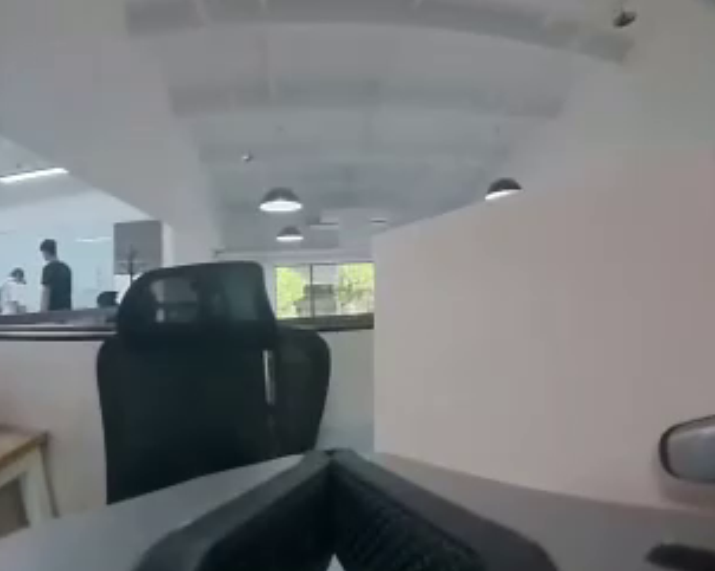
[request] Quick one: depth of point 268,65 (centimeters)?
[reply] 318.4 cm, roughly.
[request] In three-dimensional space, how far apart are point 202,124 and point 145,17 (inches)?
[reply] roughly 64.8 in
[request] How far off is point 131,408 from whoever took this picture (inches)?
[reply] It's about 25.3 in away.
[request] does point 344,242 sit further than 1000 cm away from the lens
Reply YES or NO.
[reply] NO.
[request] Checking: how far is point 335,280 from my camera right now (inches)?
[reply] Estimated at 239.7 in.
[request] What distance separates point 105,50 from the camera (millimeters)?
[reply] Estimated at 2169 mm.
